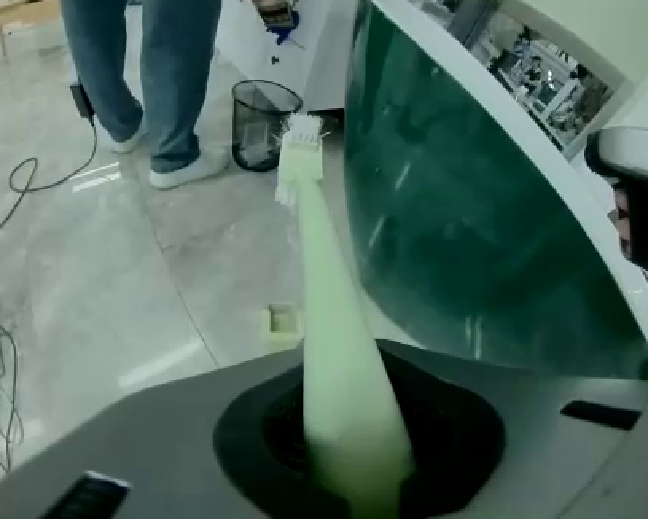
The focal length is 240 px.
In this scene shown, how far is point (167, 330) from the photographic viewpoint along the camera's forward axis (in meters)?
0.530

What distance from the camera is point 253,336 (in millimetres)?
587

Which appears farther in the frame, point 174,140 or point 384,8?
point 174,140

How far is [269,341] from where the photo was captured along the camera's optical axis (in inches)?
19.80

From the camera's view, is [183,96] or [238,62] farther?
[238,62]

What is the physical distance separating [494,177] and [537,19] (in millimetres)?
1282

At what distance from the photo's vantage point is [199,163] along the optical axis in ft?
2.329

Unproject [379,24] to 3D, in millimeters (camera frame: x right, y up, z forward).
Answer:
(64, 305, 217)

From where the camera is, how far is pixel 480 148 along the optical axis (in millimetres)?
225

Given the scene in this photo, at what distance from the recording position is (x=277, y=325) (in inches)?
20.45

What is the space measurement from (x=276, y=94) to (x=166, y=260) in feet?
2.240

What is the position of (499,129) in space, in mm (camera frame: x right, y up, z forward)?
(190, 137, 195)

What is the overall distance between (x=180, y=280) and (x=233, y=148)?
50.5 cm

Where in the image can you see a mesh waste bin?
[263,123]

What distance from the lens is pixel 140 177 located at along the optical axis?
68.6 centimetres

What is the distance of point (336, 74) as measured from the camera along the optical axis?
0.715m

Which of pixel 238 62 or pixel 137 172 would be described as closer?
pixel 137 172

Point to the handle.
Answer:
[335, 317]

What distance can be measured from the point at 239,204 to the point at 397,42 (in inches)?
26.07
